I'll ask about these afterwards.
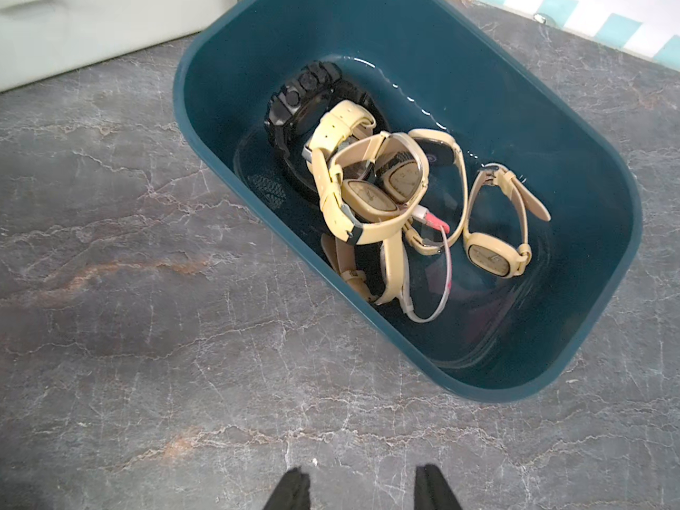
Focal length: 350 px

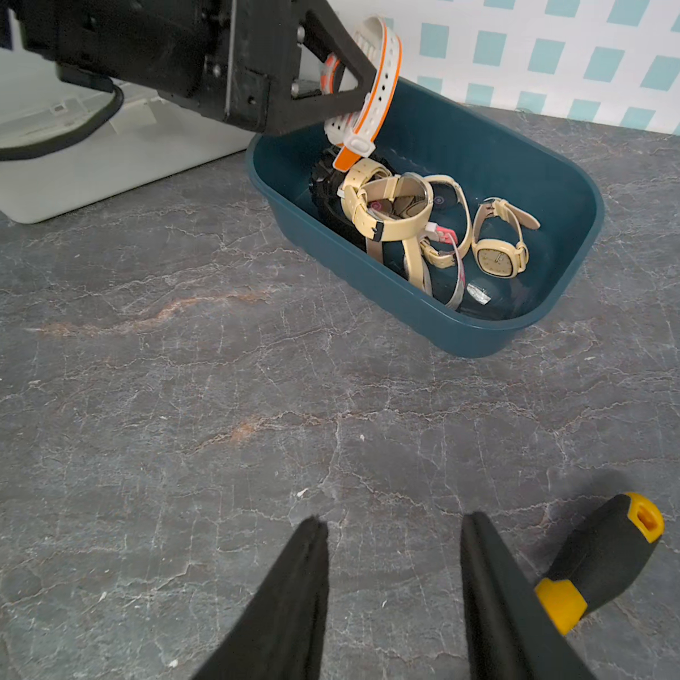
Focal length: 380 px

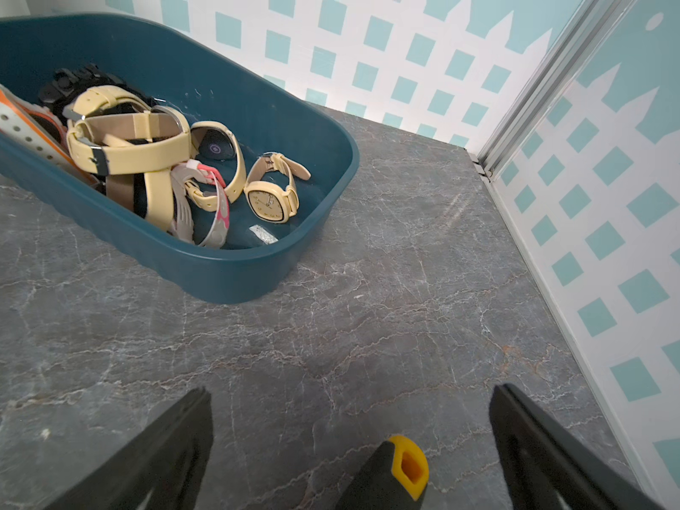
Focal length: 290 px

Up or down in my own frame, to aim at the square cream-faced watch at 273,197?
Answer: up
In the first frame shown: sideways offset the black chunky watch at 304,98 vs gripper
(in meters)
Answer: left 0.034
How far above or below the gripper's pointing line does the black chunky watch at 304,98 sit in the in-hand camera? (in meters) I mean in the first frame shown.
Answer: up 0.091
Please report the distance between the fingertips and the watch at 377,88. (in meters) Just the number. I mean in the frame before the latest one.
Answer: 0.223
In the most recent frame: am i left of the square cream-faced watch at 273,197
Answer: No.
